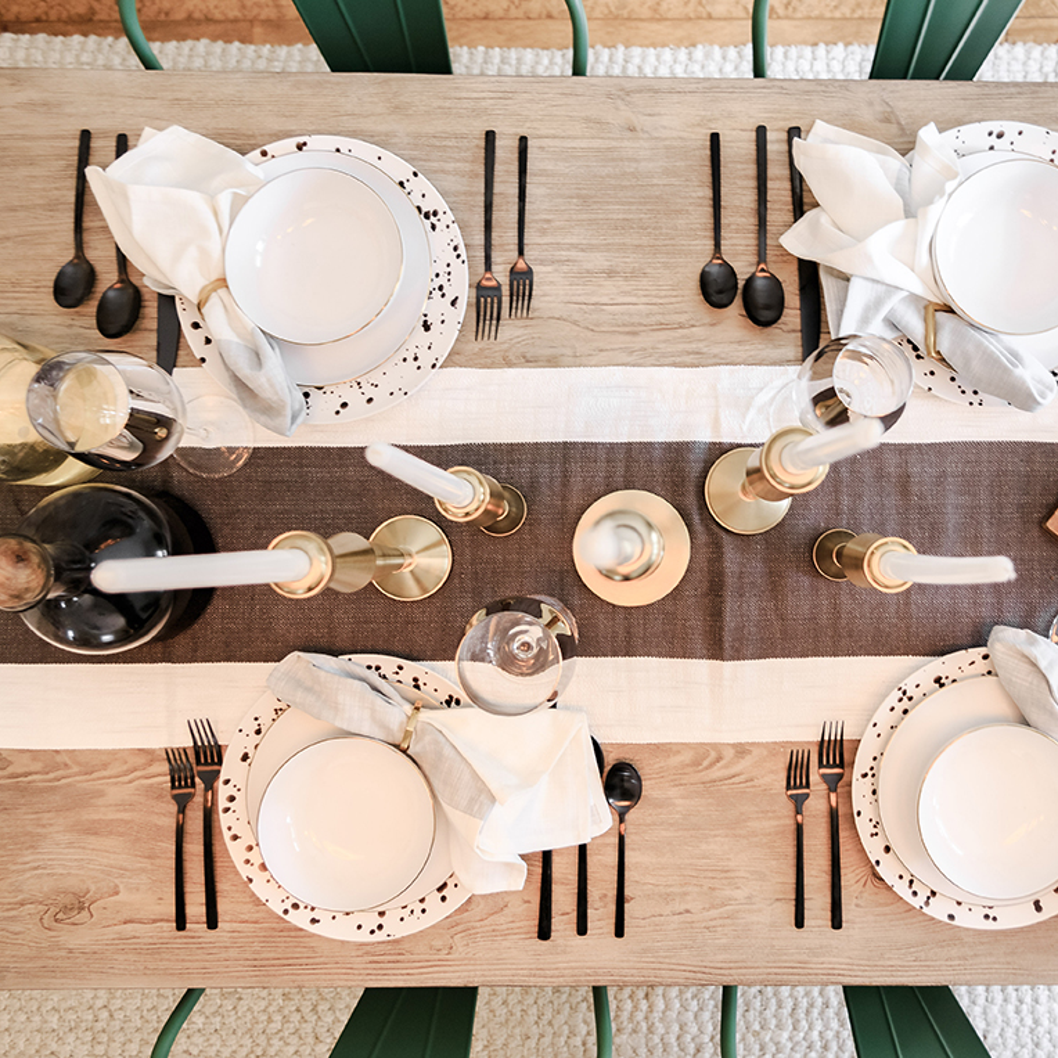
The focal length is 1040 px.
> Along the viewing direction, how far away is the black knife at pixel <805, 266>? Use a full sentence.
Relative to the camera, the black knife at pixel <805, 266> sits at a depth of 103.4 centimeters.
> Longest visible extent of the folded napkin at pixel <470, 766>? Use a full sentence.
End to end, the folded napkin at pixel <470, 766> spans about 33.2 centimeters.
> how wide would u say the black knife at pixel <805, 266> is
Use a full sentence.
The black knife at pixel <805, 266> measures 2.0 centimeters across.
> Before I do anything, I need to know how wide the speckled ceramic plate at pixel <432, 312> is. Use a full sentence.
Measured across, the speckled ceramic plate at pixel <432, 312> comes to 27.9 centimeters.
